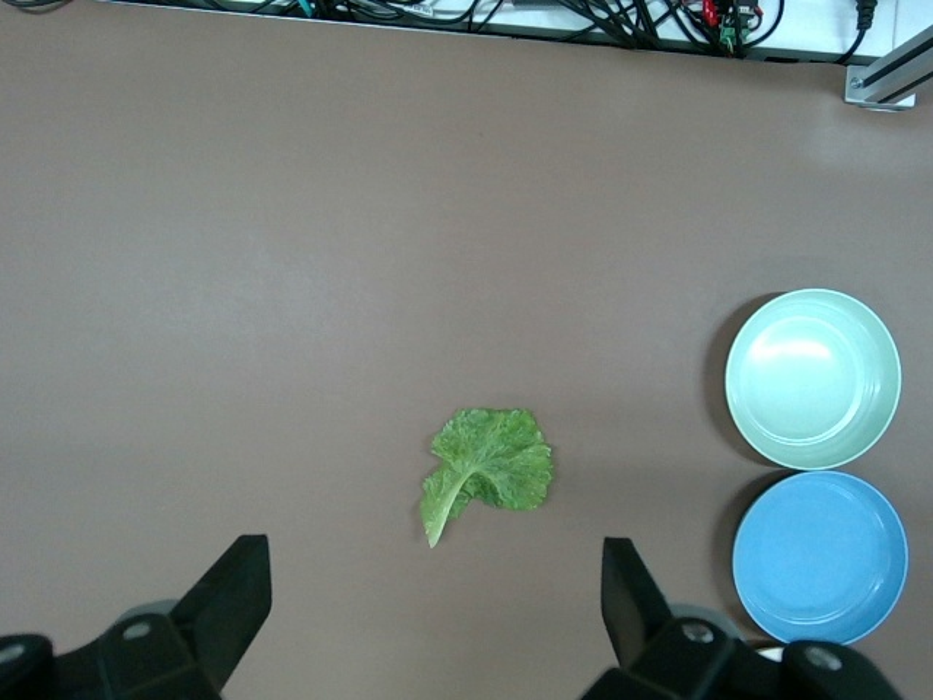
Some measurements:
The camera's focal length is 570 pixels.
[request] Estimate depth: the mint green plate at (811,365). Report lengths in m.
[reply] Approximately 0.630 meters.
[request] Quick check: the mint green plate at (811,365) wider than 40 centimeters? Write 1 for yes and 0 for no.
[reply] 0
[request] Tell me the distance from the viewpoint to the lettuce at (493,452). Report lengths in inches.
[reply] Approximately 24.0 inches.
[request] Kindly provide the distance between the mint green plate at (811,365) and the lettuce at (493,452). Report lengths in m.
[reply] Approximately 0.370 meters.
